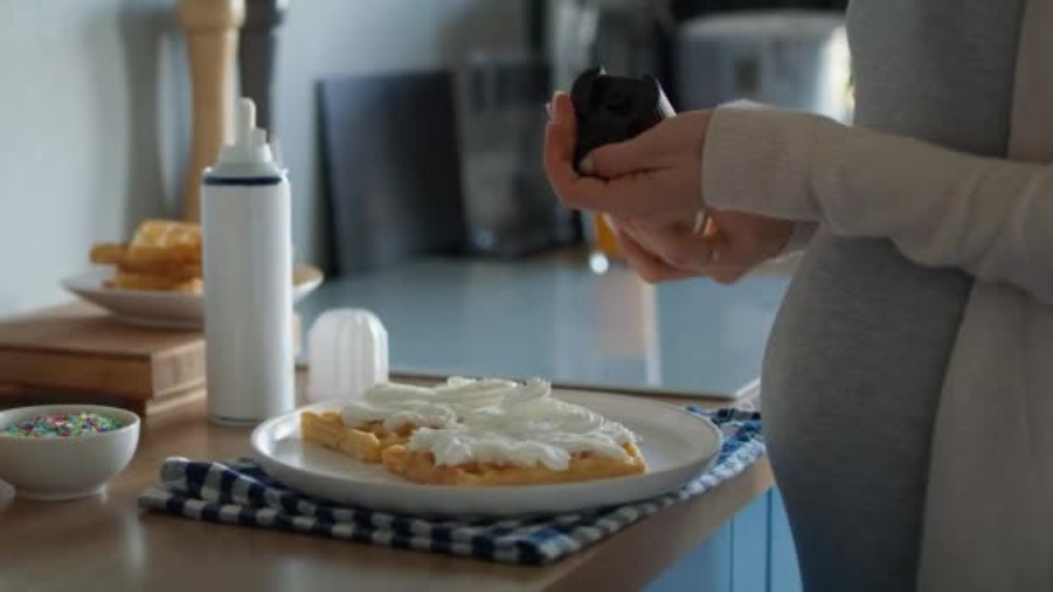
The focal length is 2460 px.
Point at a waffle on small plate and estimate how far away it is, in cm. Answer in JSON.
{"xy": [155, 258], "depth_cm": 195.5}
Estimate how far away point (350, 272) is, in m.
2.638
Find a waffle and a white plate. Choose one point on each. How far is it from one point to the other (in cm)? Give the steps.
Waffle: pixel (510, 471), depth ≈ 149.0 cm
White plate: pixel (392, 492), depth ≈ 147.9 cm
Gap across the image ≈ 7.2 cm
Depth gap = 149.0 - 147.9 = 1.1 cm
Total distance = √(gap across the image² + depth gap²) = √(7.2² + 1.1²) = 7.3 cm
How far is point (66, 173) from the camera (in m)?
2.181
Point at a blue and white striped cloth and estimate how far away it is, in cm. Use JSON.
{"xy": [430, 534], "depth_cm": 145.8}
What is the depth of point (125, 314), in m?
1.953
